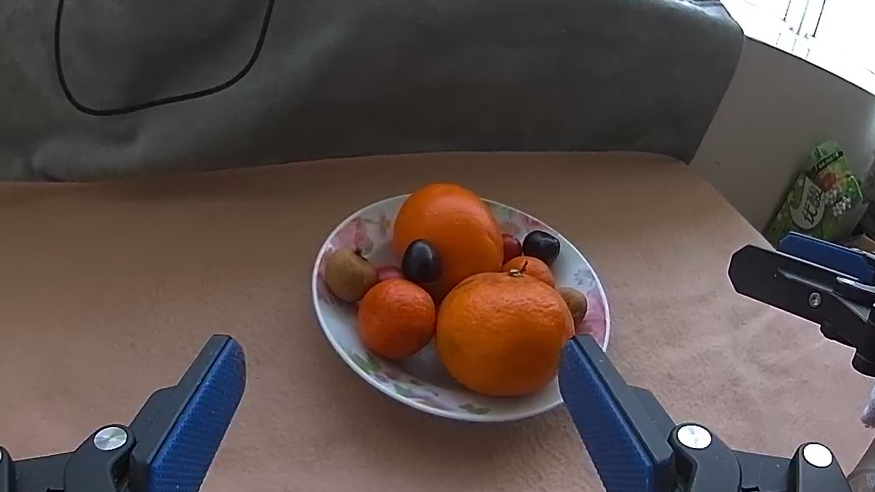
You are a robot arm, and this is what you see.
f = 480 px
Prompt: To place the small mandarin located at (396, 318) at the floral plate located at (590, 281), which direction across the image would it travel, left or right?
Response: right

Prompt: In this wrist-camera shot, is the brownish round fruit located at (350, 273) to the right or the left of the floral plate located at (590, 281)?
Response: left

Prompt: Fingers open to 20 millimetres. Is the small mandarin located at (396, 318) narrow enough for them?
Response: nope

